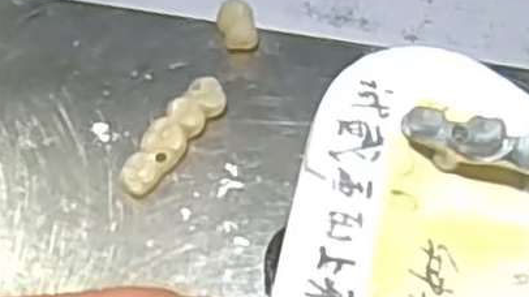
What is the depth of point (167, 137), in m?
0.200
